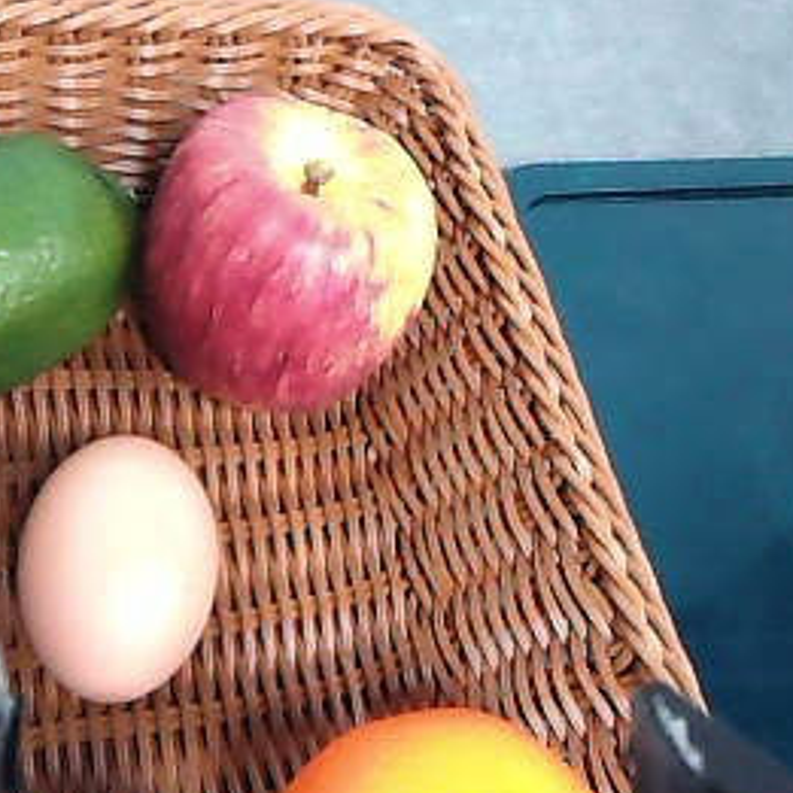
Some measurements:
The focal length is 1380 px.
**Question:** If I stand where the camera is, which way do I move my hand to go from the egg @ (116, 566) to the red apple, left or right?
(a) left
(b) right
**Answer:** (b)

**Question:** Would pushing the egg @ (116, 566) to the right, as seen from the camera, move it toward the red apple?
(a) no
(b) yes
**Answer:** (b)

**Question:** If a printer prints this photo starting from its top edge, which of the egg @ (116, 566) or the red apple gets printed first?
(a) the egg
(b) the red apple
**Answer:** (b)

